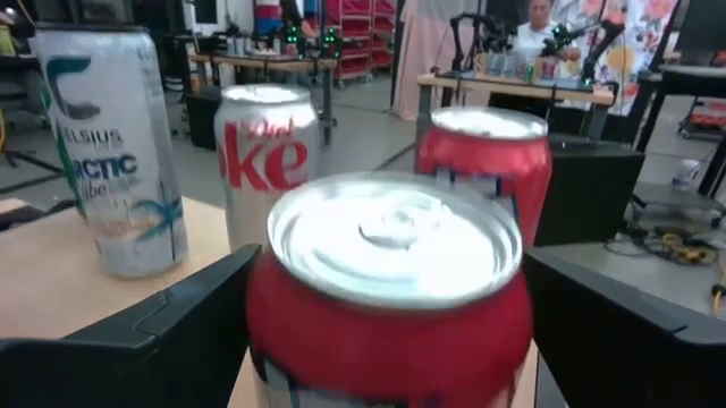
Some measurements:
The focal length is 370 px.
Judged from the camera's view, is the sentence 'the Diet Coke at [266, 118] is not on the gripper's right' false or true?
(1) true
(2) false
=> 1
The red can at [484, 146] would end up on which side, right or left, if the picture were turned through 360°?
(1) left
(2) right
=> 2
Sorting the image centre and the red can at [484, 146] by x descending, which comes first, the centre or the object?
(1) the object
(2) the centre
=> 1
